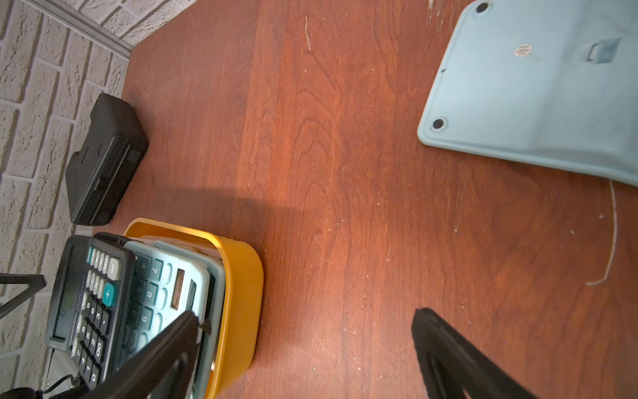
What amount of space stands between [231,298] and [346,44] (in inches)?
11.11

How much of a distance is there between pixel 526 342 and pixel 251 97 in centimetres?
37.0

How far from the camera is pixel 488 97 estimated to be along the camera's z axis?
170mm

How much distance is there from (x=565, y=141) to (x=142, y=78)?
75.3 cm

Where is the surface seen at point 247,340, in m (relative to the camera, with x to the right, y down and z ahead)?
(-0.062, 0.140, 0.232)

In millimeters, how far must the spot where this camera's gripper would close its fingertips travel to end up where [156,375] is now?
54

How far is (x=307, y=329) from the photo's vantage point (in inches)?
8.96

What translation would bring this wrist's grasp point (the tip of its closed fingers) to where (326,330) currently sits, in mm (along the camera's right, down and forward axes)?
(18, 72, 122)

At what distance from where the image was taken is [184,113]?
42.5 centimetres

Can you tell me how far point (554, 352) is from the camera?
5.57 inches

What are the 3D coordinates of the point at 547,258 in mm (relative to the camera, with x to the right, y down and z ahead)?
(161, 39, 150)

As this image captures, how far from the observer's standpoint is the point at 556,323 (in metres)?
0.143

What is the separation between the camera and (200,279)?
0.191m

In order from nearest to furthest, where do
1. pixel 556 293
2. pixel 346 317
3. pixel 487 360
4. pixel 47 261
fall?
pixel 487 360
pixel 556 293
pixel 346 317
pixel 47 261

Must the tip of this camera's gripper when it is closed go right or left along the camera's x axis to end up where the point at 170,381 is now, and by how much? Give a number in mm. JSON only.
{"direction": "left", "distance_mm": 48}

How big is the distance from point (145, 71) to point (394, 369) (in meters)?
0.735

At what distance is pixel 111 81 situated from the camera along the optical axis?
671 millimetres

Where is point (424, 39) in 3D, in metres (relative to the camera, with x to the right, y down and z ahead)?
(0.113, -0.141, 0.216)

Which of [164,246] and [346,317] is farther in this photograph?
[164,246]

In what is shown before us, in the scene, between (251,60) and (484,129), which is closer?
(484,129)

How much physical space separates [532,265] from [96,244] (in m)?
0.393

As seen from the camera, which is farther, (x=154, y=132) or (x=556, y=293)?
(x=154, y=132)

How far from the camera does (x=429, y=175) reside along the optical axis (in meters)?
0.195

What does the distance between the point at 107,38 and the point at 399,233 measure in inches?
36.10

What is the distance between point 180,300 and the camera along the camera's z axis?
0.198m

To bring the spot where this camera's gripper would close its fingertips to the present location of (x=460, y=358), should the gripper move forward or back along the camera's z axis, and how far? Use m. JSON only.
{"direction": "back", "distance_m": 0.022}

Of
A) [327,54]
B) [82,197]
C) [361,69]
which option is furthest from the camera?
[82,197]
